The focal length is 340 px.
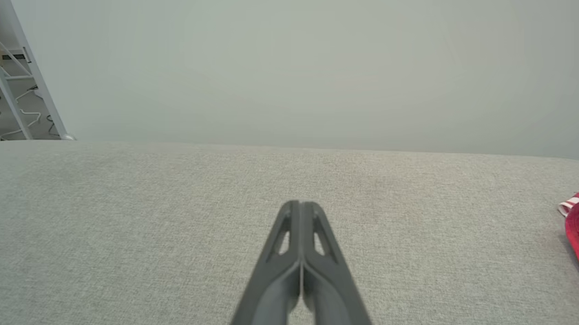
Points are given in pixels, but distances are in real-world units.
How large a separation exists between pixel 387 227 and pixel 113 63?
66.8 centimetres

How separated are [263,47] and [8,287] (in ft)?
1.671

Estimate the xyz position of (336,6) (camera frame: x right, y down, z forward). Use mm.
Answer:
(76, -254, 562)

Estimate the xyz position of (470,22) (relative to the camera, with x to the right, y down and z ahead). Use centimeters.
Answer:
(28.1, -21.8, 53.2)

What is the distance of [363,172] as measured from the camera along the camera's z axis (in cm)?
41.1

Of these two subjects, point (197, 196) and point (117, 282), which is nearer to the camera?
point (117, 282)

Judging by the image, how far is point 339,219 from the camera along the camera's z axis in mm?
324

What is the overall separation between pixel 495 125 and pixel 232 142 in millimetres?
514

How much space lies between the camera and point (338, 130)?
0.677m

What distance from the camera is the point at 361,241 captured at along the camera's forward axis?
0.297m

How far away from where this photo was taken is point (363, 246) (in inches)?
11.44

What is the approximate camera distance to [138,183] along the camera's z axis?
0.397 metres

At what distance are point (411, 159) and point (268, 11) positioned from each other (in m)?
0.355

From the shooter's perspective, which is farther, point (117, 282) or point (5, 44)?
point (5, 44)

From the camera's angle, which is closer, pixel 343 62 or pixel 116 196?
pixel 116 196

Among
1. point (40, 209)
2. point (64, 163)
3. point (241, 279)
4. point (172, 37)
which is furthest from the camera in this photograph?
point (172, 37)

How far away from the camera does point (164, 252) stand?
0.293 meters

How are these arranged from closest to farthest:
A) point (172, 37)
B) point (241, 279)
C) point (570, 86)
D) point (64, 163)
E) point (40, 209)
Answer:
point (241, 279)
point (40, 209)
point (64, 163)
point (570, 86)
point (172, 37)

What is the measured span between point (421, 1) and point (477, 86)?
0.566ft

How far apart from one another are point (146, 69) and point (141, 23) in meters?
0.091

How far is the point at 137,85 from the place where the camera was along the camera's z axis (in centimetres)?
73.1

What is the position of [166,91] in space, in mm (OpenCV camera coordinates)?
(-261, -149, 721)

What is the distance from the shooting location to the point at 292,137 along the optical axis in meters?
0.707
